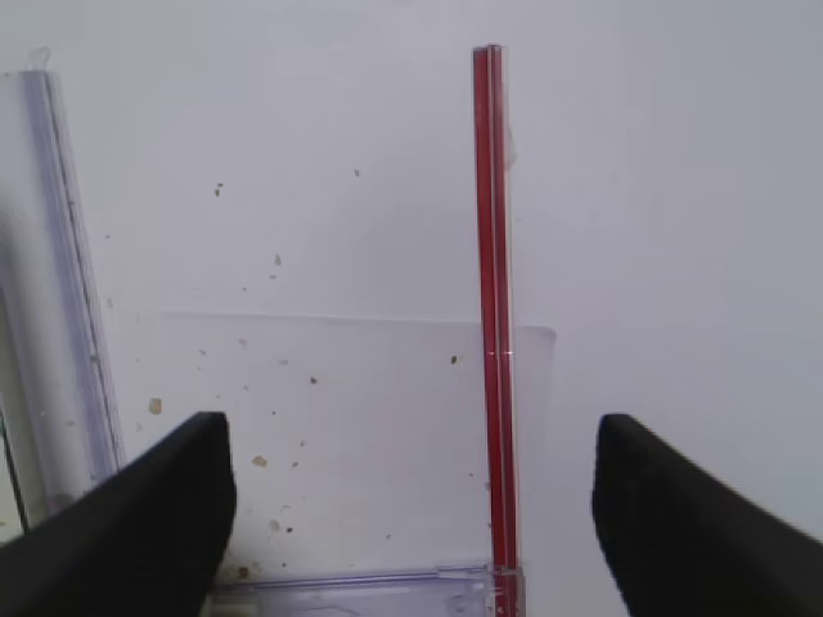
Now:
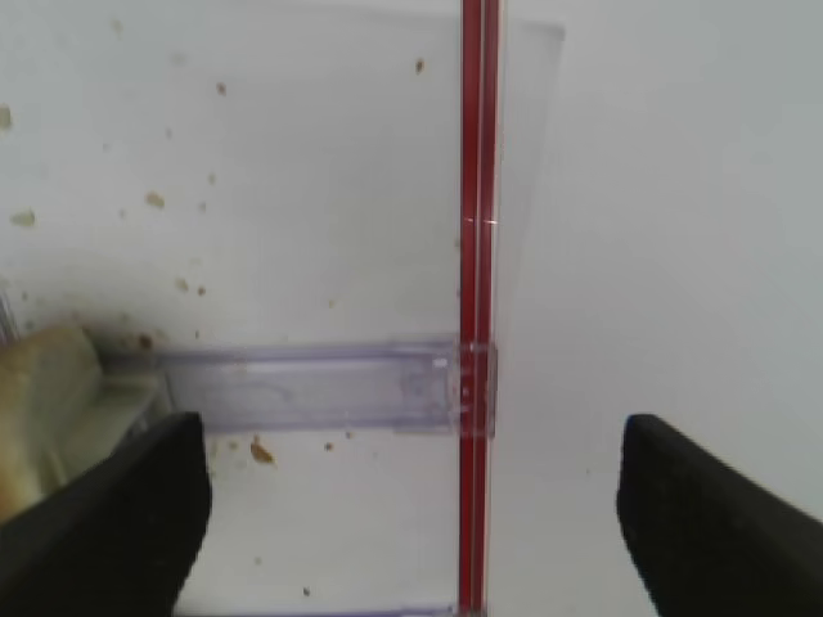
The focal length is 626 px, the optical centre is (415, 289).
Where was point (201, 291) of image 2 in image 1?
[289, 529]
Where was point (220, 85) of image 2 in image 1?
[312, 378]
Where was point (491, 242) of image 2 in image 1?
[514, 486]
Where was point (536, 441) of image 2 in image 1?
out of view
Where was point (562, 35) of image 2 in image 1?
[555, 336]
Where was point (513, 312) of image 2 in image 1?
[536, 541]
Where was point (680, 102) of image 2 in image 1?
[646, 383]
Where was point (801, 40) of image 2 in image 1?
[729, 340]
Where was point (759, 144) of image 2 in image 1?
[711, 411]
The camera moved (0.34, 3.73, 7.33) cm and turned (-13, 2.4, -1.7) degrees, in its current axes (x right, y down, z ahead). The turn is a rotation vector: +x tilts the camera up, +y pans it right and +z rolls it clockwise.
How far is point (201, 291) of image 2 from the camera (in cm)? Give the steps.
In image 1: (289, 529)
Lens distortion: small
Corrected for the turn = (289, 529) rotated by (13, -2.4, 1.7) degrees = (265, 374)
Disparity in y = 374 - 291 = 83 px
Pixels from centre = 374 - 289 = 85 px
Depth = (focal length * move down - pixels from centre * move ahead) / disparity = (626 * 3.73 - 85 * 7.33) / 83 = (2334.98 - 623.05) / 83 = 1711.93 / 83 = 20.6 cm
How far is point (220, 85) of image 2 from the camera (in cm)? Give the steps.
In image 1: (312, 378)
Lens distortion: small
Corrected for the turn = (312, 378) rotated by (13, -2.4, 1.7) degrees = (285, 232)
Disparity in y = 232 - 85 = 147 px
Pixels from centre = 232 - 289 = -57 px
Depth = (focal length * move down - pixels from centre * move ahead) / disparity = (626 * 3.73 - (-57) * 7.33) / 147 = (2334.98 - (-417.81)) / 147 = 2752.79 / 147 = 18.7 cm
